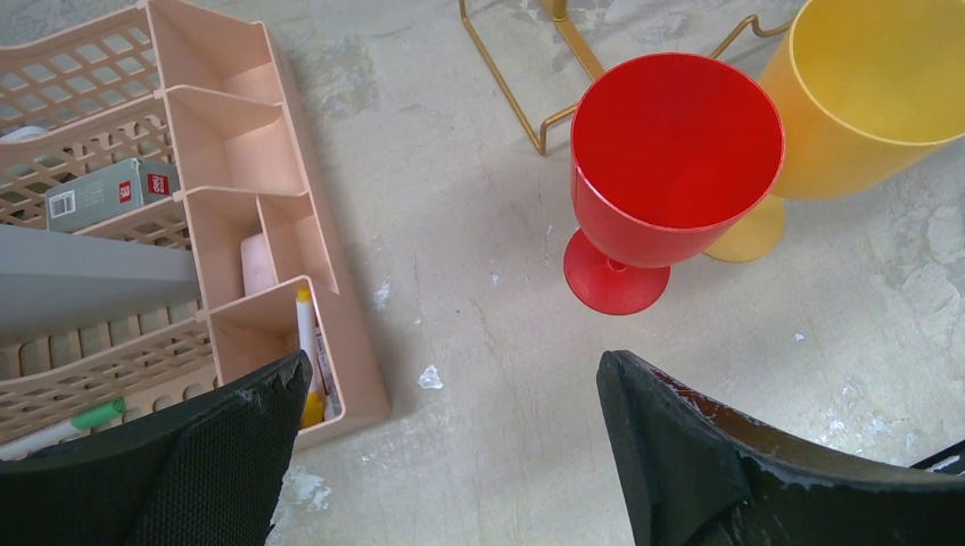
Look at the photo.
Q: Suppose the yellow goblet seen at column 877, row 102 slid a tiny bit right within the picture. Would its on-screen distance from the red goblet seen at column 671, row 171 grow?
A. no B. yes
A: B.
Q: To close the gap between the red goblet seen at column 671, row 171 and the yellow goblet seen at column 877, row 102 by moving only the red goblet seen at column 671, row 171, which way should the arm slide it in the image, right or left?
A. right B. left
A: A.
